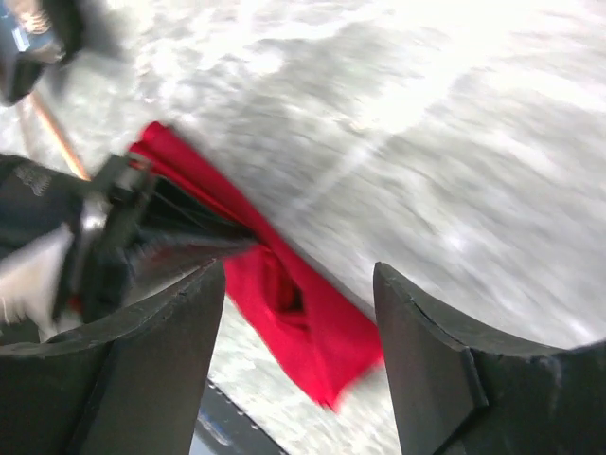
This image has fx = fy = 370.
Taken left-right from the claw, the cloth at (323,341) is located 14 mm right.
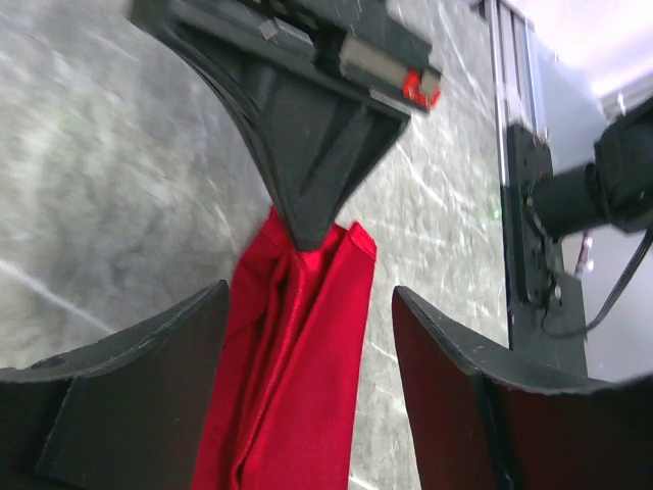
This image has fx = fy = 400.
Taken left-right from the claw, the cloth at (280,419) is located 16 mm left.
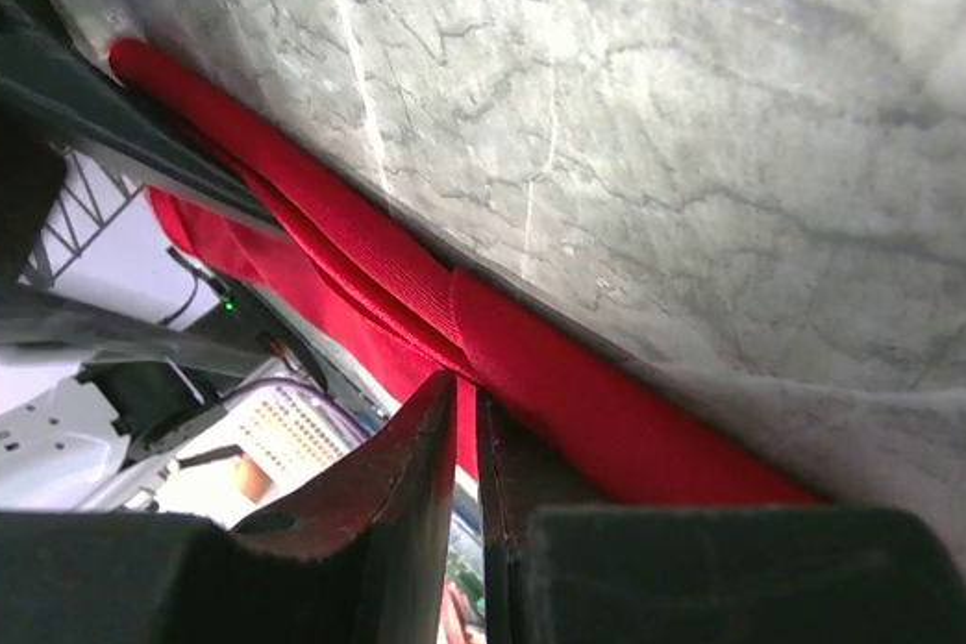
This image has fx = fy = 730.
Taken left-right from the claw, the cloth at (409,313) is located 10 mm left.
